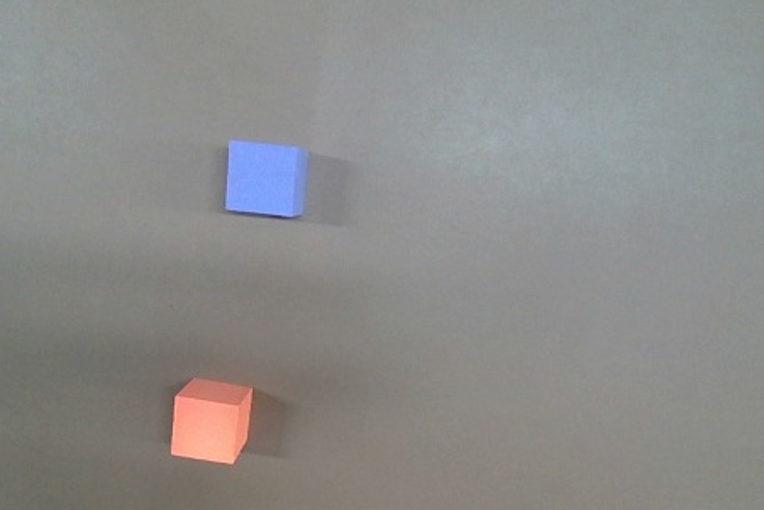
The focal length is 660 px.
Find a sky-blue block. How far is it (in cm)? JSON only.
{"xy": [268, 173], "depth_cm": 56.3}
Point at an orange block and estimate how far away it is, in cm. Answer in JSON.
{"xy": [212, 410], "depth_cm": 62.2}
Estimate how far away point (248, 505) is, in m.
0.71
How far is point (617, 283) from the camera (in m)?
0.63
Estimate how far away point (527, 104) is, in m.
0.60
